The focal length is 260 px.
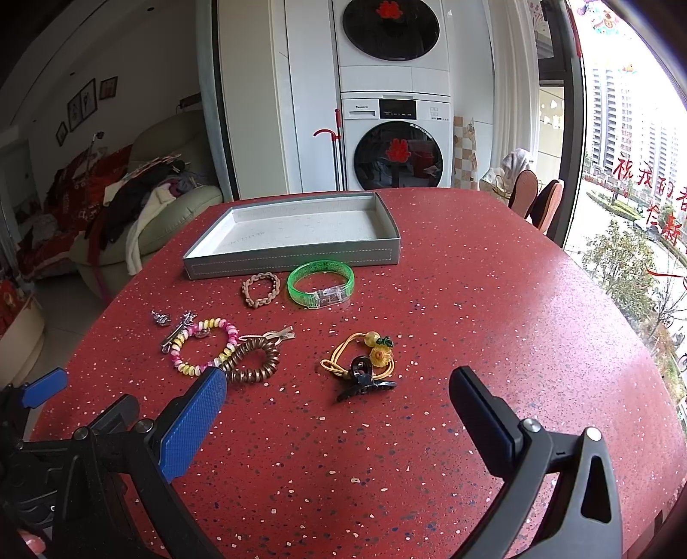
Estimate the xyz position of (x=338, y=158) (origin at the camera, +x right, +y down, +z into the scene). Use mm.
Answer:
(9, -638, 1142)

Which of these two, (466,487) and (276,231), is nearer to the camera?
(466,487)

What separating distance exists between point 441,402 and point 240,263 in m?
0.27

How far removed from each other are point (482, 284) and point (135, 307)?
465mm

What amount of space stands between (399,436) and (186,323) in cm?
23.3

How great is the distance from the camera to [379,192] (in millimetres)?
581

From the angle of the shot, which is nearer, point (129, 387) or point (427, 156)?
point (129, 387)

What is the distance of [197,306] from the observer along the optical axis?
287 millimetres

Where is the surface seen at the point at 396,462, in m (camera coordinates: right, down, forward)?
(0.038, 0.107, 0.140)

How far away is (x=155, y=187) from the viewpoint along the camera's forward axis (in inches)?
39.40

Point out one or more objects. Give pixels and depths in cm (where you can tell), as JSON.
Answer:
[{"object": "brown braided bracelet", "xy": [259, 290]}, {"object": "clear clasp", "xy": [331, 296]}, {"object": "red speckled table", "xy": [472, 301], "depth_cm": 25.8}]

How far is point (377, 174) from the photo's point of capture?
132.9 cm

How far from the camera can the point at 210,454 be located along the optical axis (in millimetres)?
146

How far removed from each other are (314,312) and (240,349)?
8.6cm

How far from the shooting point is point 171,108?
1.47m

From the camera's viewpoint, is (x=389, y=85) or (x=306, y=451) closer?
(x=306, y=451)

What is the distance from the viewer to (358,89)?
1050 mm

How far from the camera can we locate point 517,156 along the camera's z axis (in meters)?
0.82
